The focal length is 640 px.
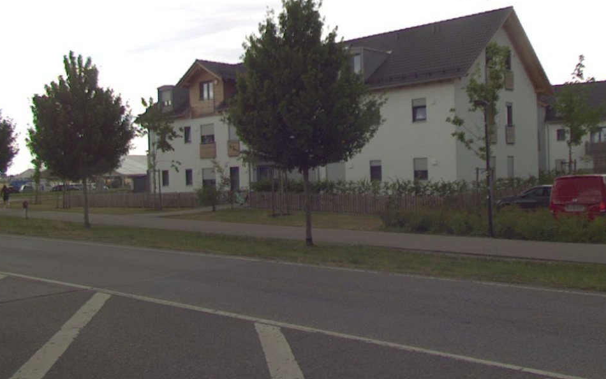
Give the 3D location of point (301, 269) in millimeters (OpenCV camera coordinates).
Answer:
(-36, 1370, 11245)

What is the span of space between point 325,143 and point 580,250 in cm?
716

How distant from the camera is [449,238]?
20009 mm

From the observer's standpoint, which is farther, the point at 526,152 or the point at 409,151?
the point at 526,152

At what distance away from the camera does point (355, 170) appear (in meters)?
34.4

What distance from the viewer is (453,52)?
31886 mm

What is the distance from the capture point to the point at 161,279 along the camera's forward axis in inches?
402

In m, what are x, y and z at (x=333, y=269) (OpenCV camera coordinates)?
(0.53, 1.34, 10.98)

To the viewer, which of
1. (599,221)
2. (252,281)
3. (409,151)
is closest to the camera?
(252,281)

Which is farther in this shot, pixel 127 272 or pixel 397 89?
pixel 397 89

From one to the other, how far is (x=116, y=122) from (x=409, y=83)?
1428 cm

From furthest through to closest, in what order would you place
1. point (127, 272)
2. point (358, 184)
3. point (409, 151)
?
point (358, 184)
point (409, 151)
point (127, 272)

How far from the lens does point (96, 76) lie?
25483 mm

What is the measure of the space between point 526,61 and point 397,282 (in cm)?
3025

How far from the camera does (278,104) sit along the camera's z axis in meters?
16.9

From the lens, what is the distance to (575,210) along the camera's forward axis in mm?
20249

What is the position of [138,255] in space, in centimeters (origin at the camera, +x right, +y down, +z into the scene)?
(-361, 141, 1386)

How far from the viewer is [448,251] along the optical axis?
1727 cm

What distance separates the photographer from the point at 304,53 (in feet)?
55.3

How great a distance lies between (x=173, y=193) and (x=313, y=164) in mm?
29296

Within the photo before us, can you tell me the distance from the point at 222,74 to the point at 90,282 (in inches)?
1292

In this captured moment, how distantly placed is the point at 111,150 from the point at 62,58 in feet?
13.5

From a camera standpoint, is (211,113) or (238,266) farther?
(211,113)
